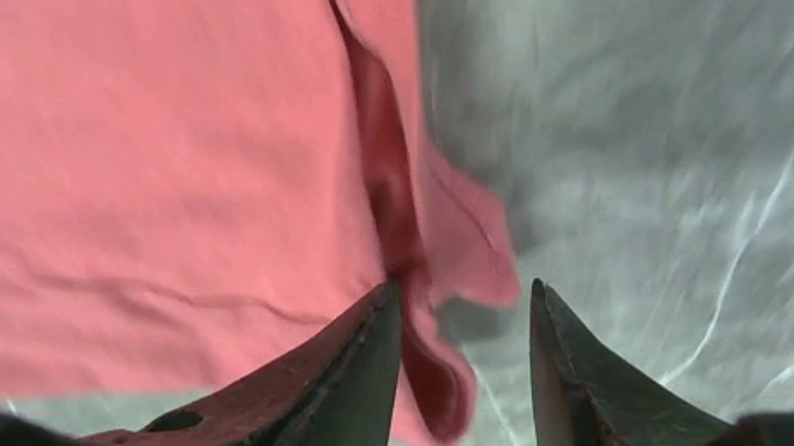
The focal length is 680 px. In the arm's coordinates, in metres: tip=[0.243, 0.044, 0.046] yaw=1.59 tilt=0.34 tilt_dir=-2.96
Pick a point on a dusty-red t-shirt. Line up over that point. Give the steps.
Dusty-red t-shirt: at (131, 83)
Where the gripper would land: (476, 214)
Gap right in the image ≈ -0.086 m
Gap up in the image ≈ 0.036 m
Image right, in the arm's axes = (cos(yaw), sin(yaw)) = (cos(1.59), sin(1.59)) = (-0.019, 1.000)
Image up, in the arm's axes = (-sin(yaw), cos(yaw)) = (-1.000, -0.019)
Move = gap right * image right + gap up * image up = -0.086 * (-0.019, 1.000) + 0.036 * (-1.000, -0.019) = (-0.034, -0.087) m
Target = tip + move = (0.243, 0.044) + (-0.034, -0.087) = (0.209, -0.043) m
Length of the move = sqrt((-0.034)^2 + (-0.087)^2) = 0.093 m
Lined up before moving (within 0.02 m)? 0.093 >= 0.02, so no
